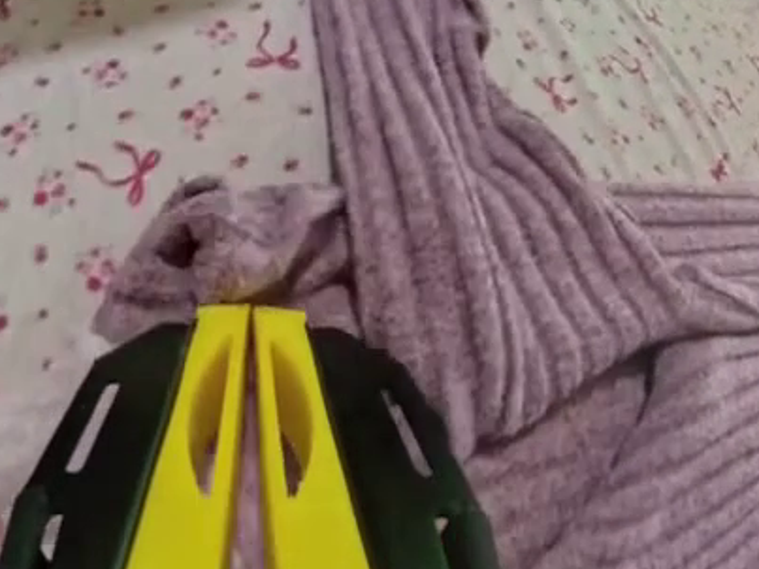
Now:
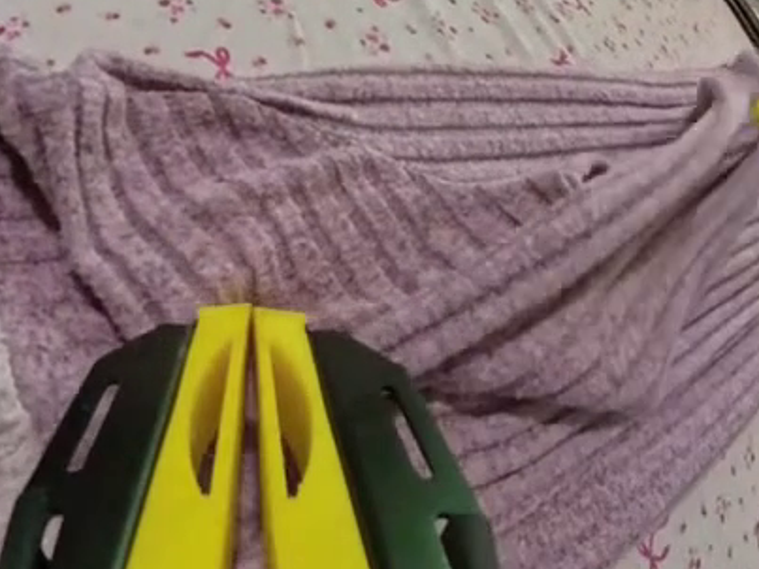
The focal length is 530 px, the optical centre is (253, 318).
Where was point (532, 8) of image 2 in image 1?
[692, 111]
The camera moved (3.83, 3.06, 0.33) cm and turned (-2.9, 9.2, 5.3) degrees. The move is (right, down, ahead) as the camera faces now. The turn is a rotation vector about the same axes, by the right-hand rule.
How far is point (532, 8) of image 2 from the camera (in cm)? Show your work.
Same point in image 1: (692, 111)
Lens distortion: too large to triangulate
Depth by eye ≈ 26.5 cm
